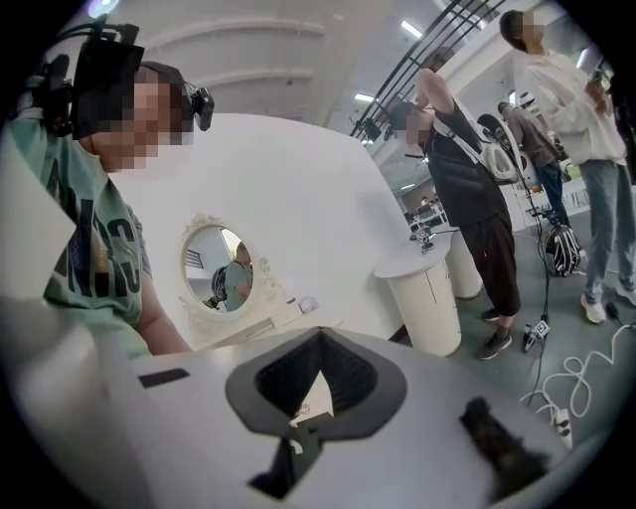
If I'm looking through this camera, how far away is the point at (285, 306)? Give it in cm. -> About 82.6 cm.
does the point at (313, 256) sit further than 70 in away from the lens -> No.
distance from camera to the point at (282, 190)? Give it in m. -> About 1.067 m.
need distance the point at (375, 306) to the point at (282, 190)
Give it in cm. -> About 117.7 cm.
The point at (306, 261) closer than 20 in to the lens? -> No.
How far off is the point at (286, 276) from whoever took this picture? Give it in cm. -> About 96.0 cm.
